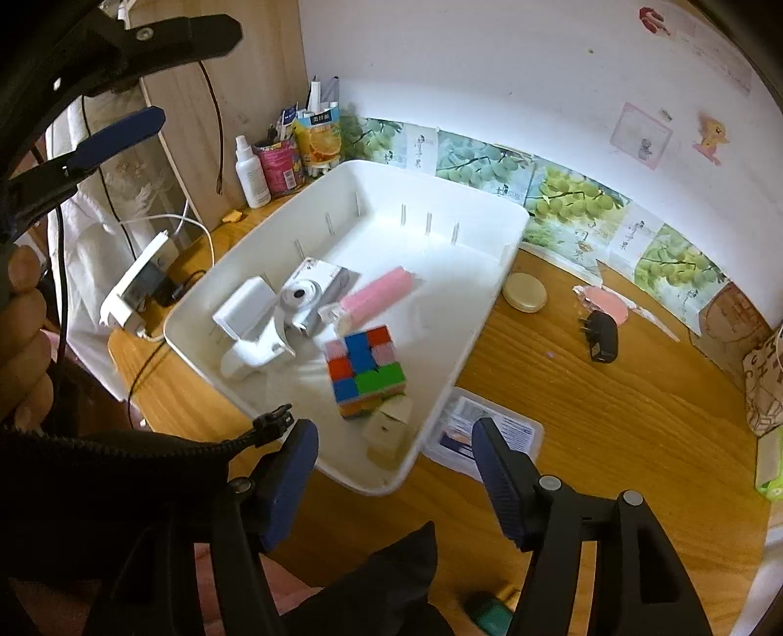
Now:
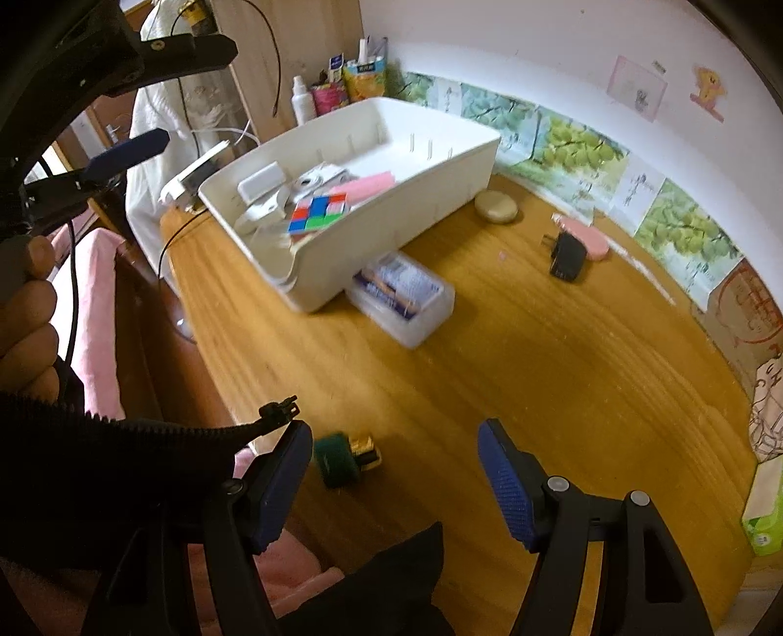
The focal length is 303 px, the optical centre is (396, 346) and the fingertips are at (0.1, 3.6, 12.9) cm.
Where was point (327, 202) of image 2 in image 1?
[368, 345]
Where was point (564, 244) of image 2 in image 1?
[601, 326]
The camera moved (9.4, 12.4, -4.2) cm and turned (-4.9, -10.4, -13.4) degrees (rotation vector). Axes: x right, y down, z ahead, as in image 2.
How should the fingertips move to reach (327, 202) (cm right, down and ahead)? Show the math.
In image 1: (368, 345)
Lens distortion: too large to triangulate
Depth by eye ≈ 27.4 cm
Right of the camera ≈ -6.9 cm
Down from the camera ≈ -14.4 cm
Offset = (right, down, depth) - fingertips = (-6.9, -14.4, 27.4) - (0.1, 3.6, 12.9) = (-7.0, -18.0, 14.5) cm
Would closing now pinch that exact spot? no
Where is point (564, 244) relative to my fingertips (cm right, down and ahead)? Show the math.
In image 1: (601, 326)
Lens distortion: too large to triangulate
Depth by eye ≈ 27.2 cm
Right of the camera ≈ 17.8 cm
Down from the camera ≈ -10.7 cm
Offset = (right, down, depth) - fingertips = (17.8, -10.7, 27.2) - (0.1, 3.6, 12.9) = (17.7, -14.3, 14.3) cm
Would closing now pinch that exact spot? no
